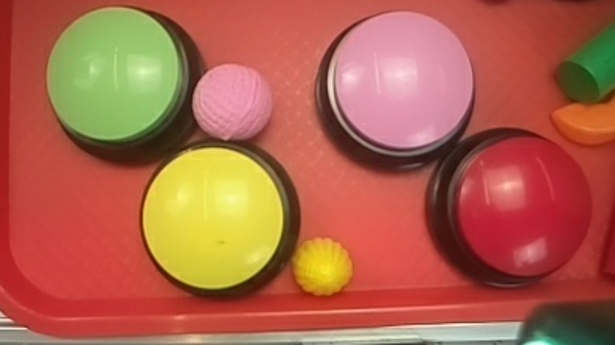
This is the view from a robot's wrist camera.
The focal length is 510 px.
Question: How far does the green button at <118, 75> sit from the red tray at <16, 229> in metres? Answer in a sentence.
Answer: A straight line from the red tray at <16, 229> to the green button at <118, 75> would be 0.111 m long.

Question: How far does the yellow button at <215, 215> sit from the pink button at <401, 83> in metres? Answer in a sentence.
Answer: A straight line from the pink button at <401, 83> to the yellow button at <215, 215> would be 0.115 m long.

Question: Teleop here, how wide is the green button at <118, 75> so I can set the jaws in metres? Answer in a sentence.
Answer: From the image, the width of the green button at <118, 75> is estimated at 0.075 m.

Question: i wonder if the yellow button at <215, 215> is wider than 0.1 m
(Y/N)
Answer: N

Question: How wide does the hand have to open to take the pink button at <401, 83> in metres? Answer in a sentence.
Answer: The width across the pink button at <401, 83> works out to 0.075 m.

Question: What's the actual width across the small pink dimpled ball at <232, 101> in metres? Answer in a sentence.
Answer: A grasp on the small pink dimpled ball at <232, 101> requires a jaw opening of about 0.040 m.

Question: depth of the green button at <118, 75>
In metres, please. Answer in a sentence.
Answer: The estimated depth of the green button at <118, 75> from the camera is 0.256 m.

